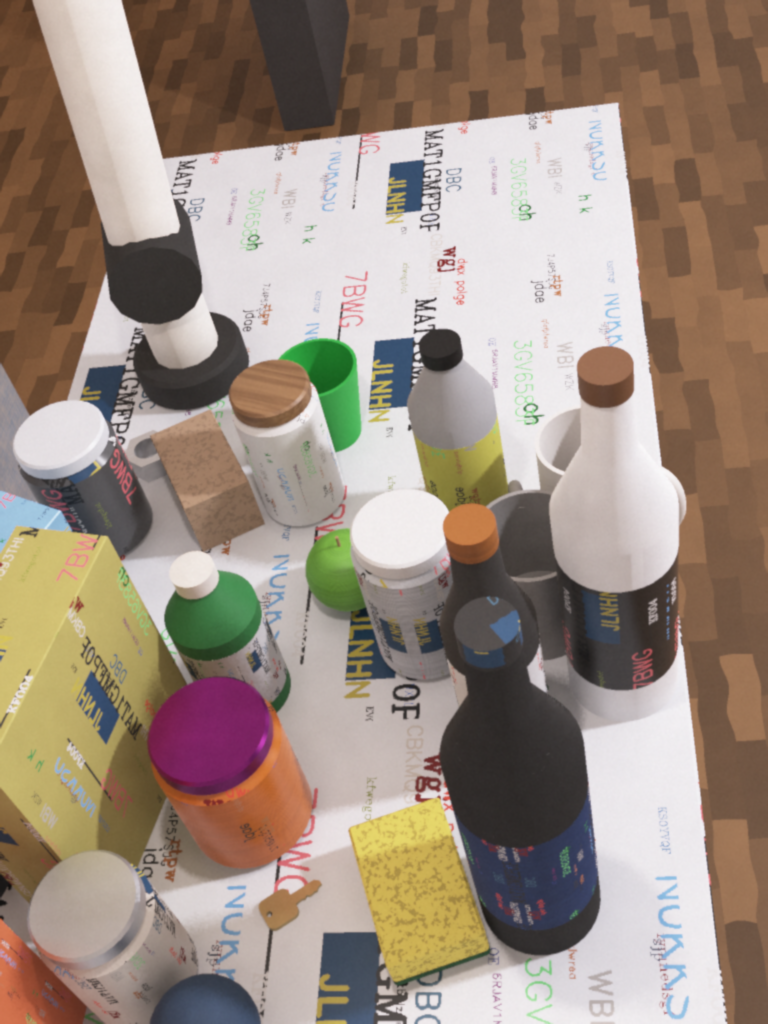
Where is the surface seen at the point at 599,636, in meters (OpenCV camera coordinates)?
(0.136, 0.079, 0.795)

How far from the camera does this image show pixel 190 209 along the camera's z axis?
1356 millimetres

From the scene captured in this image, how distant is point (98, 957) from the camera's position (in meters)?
0.706

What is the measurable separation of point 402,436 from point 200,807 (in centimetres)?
41.3

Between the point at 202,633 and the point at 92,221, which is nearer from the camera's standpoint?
the point at 202,633

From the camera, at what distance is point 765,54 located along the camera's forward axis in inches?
96.77

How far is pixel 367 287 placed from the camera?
121.8 cm

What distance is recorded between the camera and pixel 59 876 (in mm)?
738

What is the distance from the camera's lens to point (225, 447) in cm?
103.0

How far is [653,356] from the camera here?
197.8 centimetres

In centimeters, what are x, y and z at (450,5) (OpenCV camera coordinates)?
(14.7, -112.3, 279.3)

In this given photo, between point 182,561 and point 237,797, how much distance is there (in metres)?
0.161

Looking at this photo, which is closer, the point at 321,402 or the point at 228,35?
the point at 321,402

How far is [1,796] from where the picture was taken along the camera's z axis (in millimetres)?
706

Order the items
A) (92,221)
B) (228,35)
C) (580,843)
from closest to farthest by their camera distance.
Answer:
(580,843) < (92,221) < (228,35)

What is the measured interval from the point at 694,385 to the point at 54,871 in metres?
1.416

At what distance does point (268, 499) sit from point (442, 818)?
1.053ft
